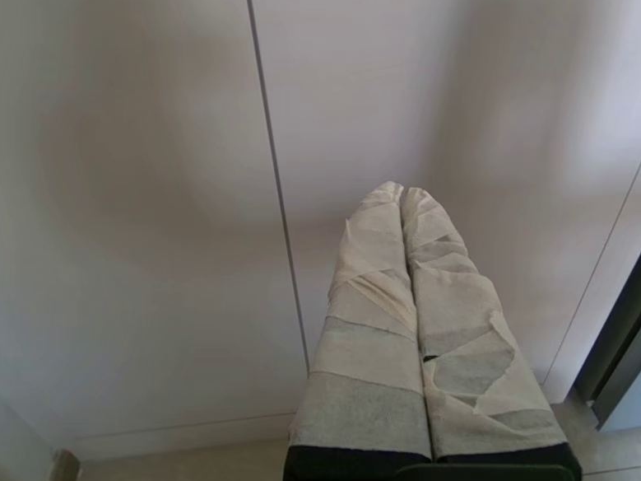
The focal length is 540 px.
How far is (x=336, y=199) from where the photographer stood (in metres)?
0.665

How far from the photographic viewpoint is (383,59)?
53.7 cm

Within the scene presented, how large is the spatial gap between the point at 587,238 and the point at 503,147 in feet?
0.788

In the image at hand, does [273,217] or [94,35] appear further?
[273,217]

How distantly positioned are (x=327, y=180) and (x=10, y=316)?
46.5 centimetres

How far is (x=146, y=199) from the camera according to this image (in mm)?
634

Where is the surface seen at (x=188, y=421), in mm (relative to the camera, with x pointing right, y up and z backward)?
(-244, -331, -1020)

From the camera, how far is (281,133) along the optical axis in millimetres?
589

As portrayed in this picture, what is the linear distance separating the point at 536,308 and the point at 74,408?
78.5 centimetres

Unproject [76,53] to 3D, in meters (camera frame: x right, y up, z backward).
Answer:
(-0.222, 0.171, -0.505)

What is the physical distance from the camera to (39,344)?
0.795 metres

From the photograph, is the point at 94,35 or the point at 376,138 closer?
the point at 94,35

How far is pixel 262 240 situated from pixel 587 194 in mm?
432

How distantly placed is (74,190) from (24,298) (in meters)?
0.203

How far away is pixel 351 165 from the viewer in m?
0.629

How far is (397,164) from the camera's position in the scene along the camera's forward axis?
63.5 centimetres

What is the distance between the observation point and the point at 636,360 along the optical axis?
0.916 m

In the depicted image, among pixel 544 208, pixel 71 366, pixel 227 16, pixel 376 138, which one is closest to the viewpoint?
pixel 227 16

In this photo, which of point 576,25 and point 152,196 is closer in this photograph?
point 576,25

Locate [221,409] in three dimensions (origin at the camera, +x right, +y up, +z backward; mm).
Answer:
(-180, -307, -1007)

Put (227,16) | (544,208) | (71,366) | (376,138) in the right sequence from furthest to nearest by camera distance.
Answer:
1. (71,366)
2. (544,208)
3. (376,138)
4. (227,16)

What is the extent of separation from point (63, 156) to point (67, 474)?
76.0cm

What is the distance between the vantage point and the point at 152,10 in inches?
19.02
